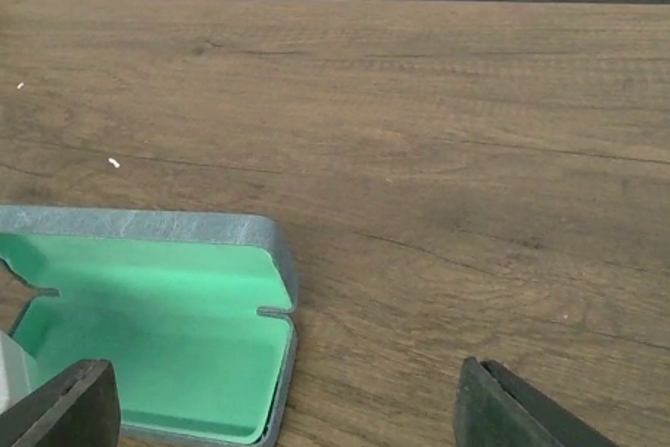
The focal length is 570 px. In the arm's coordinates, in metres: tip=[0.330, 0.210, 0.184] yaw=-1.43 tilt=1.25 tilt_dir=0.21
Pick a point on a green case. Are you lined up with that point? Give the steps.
Green case: pixel (181, 297)
Spot straight below the gripper: below the image
Gap right in the image ≈ -0.087 m
Gap up in the image ≈ 0.133 m
Image right, in the arm's axes = (cos(yaw), sin(yaw)) = (cos(-1.43), sin(-1.43)) = (0.140, -0.990)
Image up, in the arm's axes = (-sin(yaw), cos(yaw)) = (0.990, 0.140)
Move = gap right * image right + gap up * image up = -0.087 * (0.140, -0.990) + 0.133 * (0.990, 0.140) = (0.119, 0.105) m
Target = tip + move = (0.330, 0.210) + (0.119, 0.105) = (0.449, 0.315) m
Distance to move = sqrt(0.119^2 + 0.105^2) = 0.159 m
Lined up (within 0.02 m)? 0.159 >= 0.02, so no
